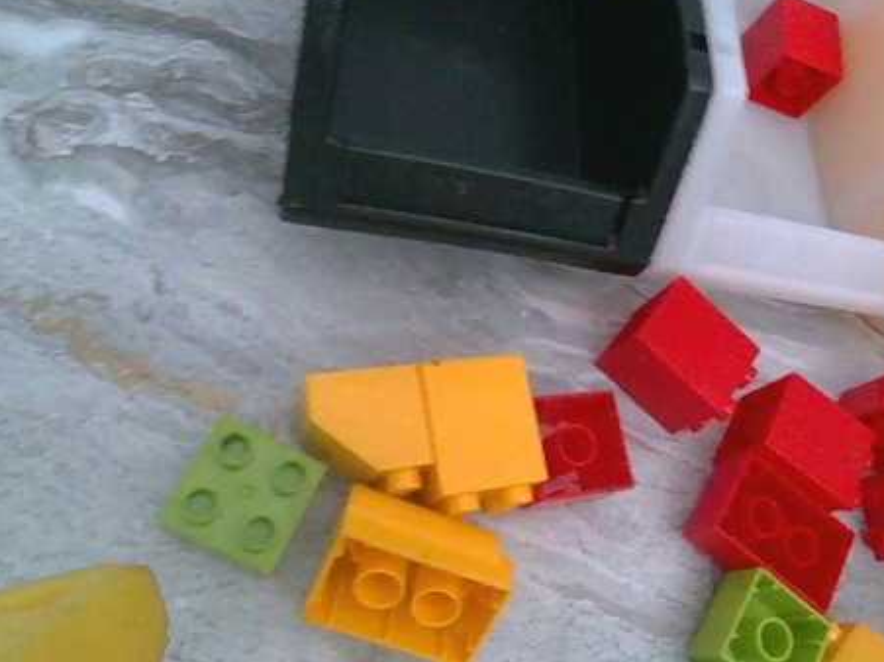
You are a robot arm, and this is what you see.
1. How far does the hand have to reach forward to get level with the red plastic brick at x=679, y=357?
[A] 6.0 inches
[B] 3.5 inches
A
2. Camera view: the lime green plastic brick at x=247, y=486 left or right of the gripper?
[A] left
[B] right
A
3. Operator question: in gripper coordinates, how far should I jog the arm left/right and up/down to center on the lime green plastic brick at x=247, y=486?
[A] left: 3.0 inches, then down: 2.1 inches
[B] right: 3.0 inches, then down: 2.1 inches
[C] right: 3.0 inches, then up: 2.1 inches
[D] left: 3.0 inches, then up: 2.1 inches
A
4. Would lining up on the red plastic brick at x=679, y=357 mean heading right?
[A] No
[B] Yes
B
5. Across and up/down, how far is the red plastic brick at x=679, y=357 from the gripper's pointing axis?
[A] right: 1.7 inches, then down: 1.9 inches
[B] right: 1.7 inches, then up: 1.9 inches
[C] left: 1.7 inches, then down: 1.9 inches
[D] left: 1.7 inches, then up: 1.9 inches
A
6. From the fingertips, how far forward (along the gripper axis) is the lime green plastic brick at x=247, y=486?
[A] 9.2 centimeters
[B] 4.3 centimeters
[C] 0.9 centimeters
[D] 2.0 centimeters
A
